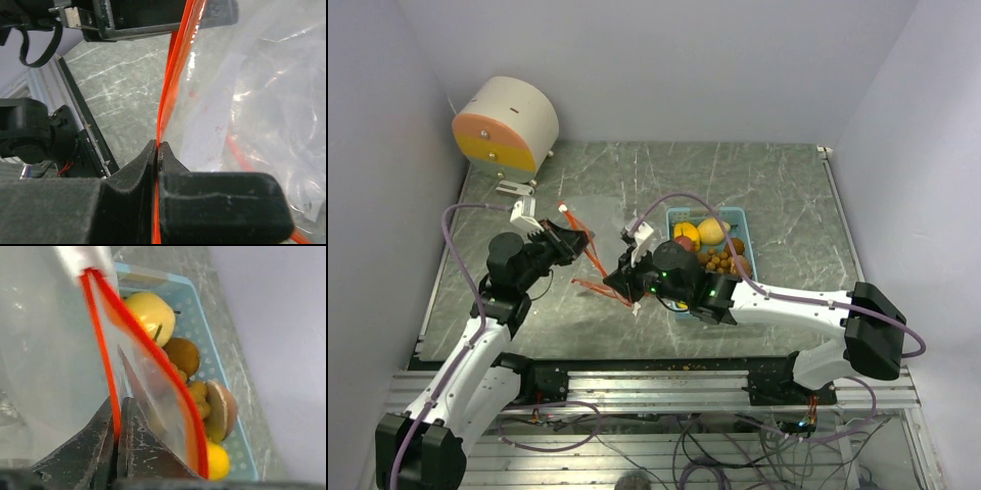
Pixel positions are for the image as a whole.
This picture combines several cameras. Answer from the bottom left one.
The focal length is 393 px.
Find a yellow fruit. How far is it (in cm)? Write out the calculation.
Pixel: (150, 314)
Endpoints: (138, 293), (171, 335)
Size in the image = sqrt((171 - 138)**2 + (335 - 293)**2) = 53 px
Real size ~ 6.7 cm
Distance = focal length * real size / size in the image = 393 * 6.7 / 53 = 49.7 cm
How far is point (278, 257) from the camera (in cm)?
83.4
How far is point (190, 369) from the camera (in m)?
0.515
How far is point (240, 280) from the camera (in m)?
0.887
